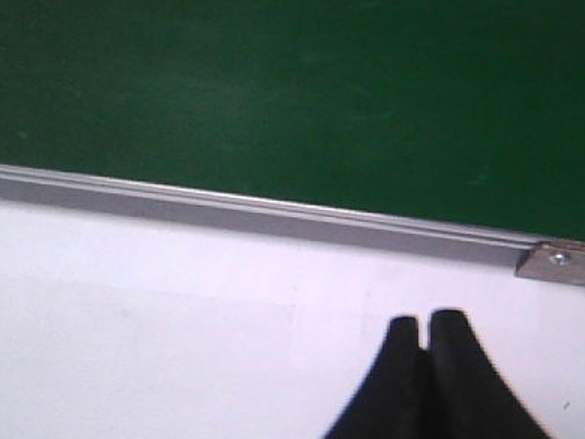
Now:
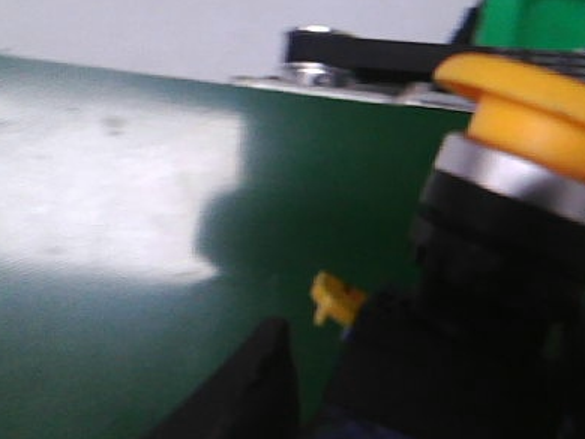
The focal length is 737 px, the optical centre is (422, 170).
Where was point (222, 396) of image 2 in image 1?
on the gripper
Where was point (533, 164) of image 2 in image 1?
out of view
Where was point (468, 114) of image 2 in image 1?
out of view
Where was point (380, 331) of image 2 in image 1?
on the gripper
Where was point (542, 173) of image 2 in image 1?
out of view
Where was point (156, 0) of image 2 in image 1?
out of view
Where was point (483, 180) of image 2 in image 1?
out of view
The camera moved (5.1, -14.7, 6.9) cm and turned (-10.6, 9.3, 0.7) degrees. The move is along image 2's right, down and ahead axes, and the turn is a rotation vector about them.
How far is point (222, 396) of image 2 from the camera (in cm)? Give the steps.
Match in image 1: it moves with the camera, so can't triangulate
Depth by eye ≈ 9.2 cm
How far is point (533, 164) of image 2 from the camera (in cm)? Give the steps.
Match in image 1: out of view, so can't triangulate
Depth by eye ≈ 10.1 cm
